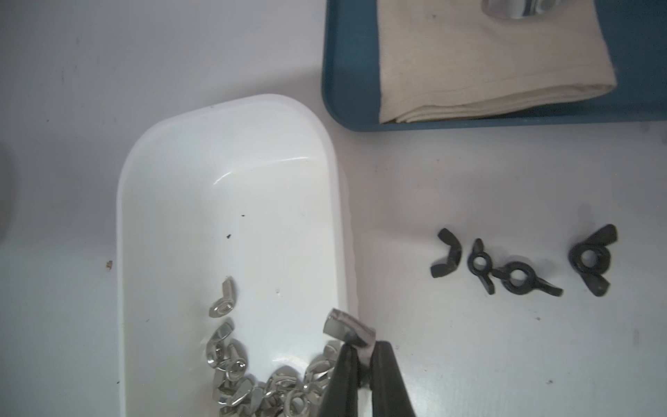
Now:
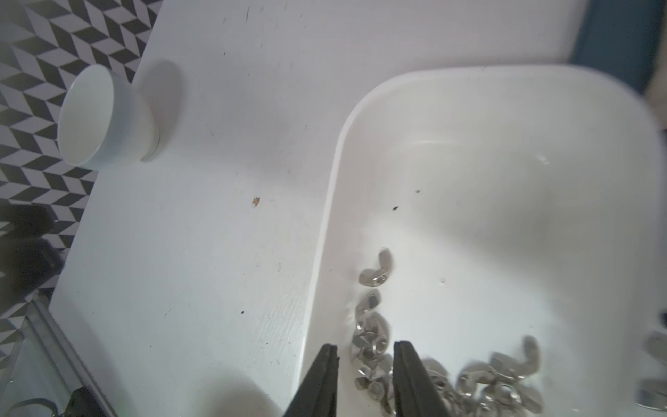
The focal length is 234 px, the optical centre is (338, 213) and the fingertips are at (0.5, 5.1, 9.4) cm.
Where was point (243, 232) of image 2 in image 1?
[102, 300]
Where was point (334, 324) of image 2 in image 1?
[188, 365]
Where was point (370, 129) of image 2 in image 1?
[156, 180]
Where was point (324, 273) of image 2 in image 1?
[143, 324]
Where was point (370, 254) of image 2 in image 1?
[216, 286]
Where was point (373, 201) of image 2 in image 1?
[207, 235]
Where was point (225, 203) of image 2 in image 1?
[79, 276]
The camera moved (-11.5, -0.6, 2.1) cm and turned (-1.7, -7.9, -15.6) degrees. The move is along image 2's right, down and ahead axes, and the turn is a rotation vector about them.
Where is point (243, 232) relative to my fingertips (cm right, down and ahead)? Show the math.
Match in image 1: (102, 300)
Lens distortion: small
Corrected for the turn = (102, 300) rotated by (1.7, 7.9, 15.6) degrees = (149, 228)
Shift in x = 149 - 243 = -94 px
Pixels from centre = 149 - 338 = -189 px
Depth = (focal length × move right - pixels from centre × move ahead) / shift = (234 × (-11.5) - (-189) × 2.1) / (-94) = (-2691 - (-396.9)) / (-94) = -2294.1 / (-94) = 24.4 cm
Right of the camera = (x - centre x) × depth / focal length = (243 - 338) × 24.4 / 234 = -9.9 cm
Down from the camera = (y - centre y) × depth / focal length = (232 - 213) × 24.4 / 234 = 2.0 cm
From the fingertips = (right, down, depth) - fingertips = (-9.9, 2.0, 24.4) - (0.5, 5.1, 9.4) = (-10.4, -3.1, 15.0) cm
Would the fingertips close on that exact spot? no
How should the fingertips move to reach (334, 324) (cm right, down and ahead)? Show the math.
Match in image 1: (188, 365)
Lens distortion: small
Corrected for the turn = (188, 365) rotated by (1.7, 7.9, 15.6) degrees = (202, 306)
Shift in x = 202 - 334 = -132 px
Pixels from centre = 202 - 338 = -136 px
Depth = (focal length × move right - pixels from centre × move ahead) / shift = (234 × (-11.5) - (-136) × 2.1) / (-132) = (-2691 - (-285.6)) / (-132) = -2405.4 / (-132) = 18.2 cm
Right of the camera ≈ -0.3 cm
Down from the camera ≈ 8.0 cm
From the fingertips = (right, down, depth) - fingertips = (-0.3, 8.0, 18.2) - (0.5, 5.1, 9.4) = (-0.8, 2.9, 8.8) cm
Would the fingertips close on that exact spot? no
